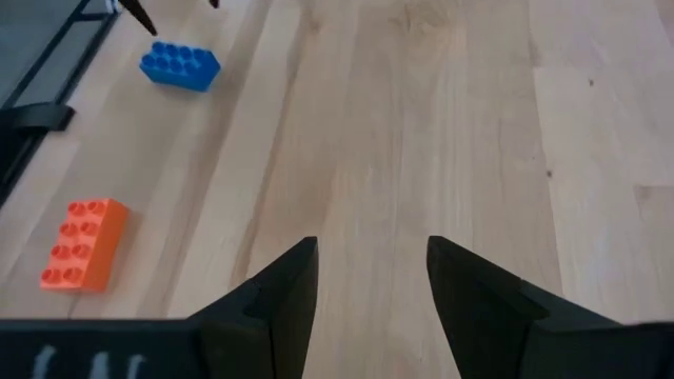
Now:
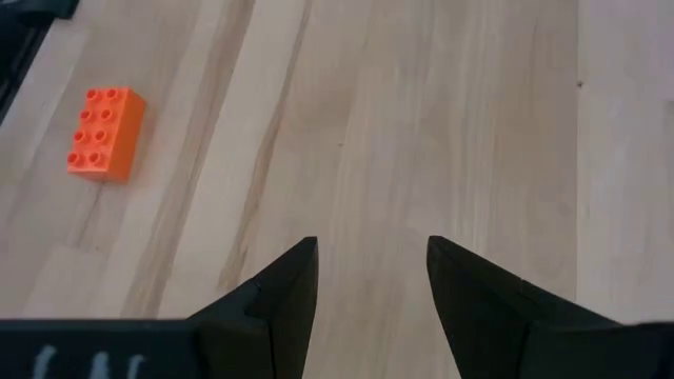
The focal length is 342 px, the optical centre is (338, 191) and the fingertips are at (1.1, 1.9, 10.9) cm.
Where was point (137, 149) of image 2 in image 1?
[116, 259]
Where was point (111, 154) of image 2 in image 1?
[87, 266]
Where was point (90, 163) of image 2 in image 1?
[64, 279]
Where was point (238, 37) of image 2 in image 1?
[219, 142]
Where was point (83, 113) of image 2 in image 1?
[63, 226]
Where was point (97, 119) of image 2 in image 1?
[76, 232]
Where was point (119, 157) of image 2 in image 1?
[96, 268]
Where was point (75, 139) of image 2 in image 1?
[52, 254]
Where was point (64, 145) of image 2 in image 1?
[41, 261]
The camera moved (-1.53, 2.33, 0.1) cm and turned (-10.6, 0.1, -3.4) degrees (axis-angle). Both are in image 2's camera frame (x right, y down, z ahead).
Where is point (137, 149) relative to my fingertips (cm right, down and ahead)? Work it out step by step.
Match in image 1: (116, 259)
Lens distortion: small
With the camera's turn undone = (116, 259) rotated by (10.6, -0.1, 3.4) degrees = (117, 182)
Parallax in y = 182 - 149 = 33 px
Pixels from centre = 182 - 191 = -9 px
Depth = (focal length * move down - pixels from centre * move ahead) / parallax = (342 * 2.33 - (-9) * 0.1) / 33 = (796.86 - (-0.9)) / 33 = 797.76 / 33 = 24.2 cm
Right of the camera ~ -14.4 cm
Down from the camera ~ -3.0 cm
Offset = (right, down, depth) - fingertips = (-14.4, -3.0, 24.2) - (1.1, 1.9, 10.9) = (-15.5, -4.9, 13.3) cm
Between the fingers? no
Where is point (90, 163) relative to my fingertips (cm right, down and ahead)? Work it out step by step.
Match in image 1: (64, 279)
Lens distortion: small
With the camera's turn undone = (64, 279) rotated by (10.6, -0.1, 3.4) degrees = (67, 198)
Parallax in y = 198 - 163 = 35 px
Pixels from centre = 198 - 191 = 7 px
Depth = (focal length * move down - pixels from centre * move ahead) / parallax = (342 * 2.33 - 7 * 0.1) / 35 = (796.86 - 0.7) / 35 = 796.16 / 35 = 22.7 cm
Right of the camera ~ -16.8 cm
Down from the camera ~ -1.9 cm
Offset = (right, down, depth) - fingertips = (-16.8, -1.9, 22.7) - (1.1, 1.9, 10.9) = (-17.9, -3.8, 11.8) cm
Between the fingers? no
